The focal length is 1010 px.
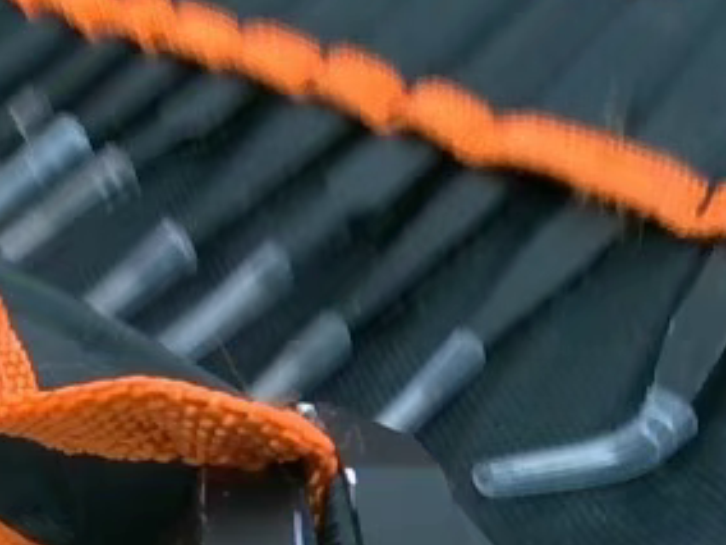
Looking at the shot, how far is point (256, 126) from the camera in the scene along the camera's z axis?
0.523ft

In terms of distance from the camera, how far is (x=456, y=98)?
6.21 inches

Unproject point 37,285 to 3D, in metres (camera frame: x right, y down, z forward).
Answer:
(-0.038, 0.001, 0.112)

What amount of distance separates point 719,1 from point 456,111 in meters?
0.05

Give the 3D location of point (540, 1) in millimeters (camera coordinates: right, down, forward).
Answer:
(28, -44, 175)

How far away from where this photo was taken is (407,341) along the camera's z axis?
0.13 m

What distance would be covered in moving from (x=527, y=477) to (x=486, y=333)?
0.85 inches

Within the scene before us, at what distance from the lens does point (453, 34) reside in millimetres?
168

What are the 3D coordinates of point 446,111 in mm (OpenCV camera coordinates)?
(12, -24, 156)

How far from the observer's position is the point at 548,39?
16.8 cm

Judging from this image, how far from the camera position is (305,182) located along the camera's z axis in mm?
152

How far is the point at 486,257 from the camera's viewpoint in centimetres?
14.2

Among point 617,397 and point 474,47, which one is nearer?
point 617,397

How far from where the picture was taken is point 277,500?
0.246ft

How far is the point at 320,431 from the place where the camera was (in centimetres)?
8.6

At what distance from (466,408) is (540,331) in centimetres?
1.5

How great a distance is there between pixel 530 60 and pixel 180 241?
6.3 cm

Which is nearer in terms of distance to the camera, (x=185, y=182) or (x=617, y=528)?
(x=617, y=528)

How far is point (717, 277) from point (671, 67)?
0.04 meters

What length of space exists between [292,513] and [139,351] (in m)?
0.03

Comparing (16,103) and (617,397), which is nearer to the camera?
(617,397)
